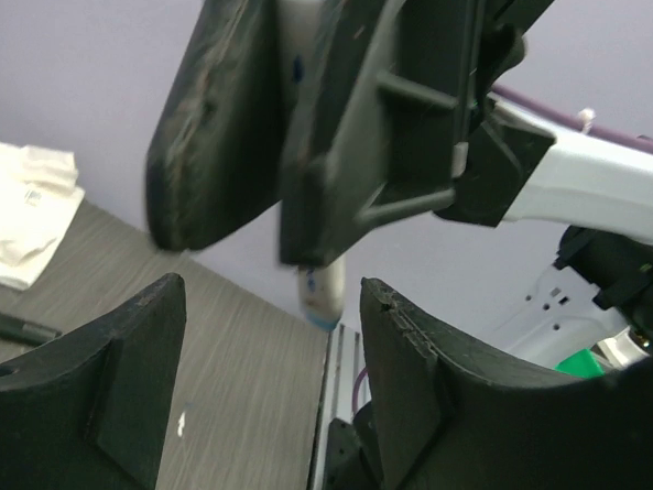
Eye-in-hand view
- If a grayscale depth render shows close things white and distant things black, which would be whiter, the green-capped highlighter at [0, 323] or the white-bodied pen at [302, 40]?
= the white-bodied pen
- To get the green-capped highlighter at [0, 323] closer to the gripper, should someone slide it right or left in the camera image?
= right
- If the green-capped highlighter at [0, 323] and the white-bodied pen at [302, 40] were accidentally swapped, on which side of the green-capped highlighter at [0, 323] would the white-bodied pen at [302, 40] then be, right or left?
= left
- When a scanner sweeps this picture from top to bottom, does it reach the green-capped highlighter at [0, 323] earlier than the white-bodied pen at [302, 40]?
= no
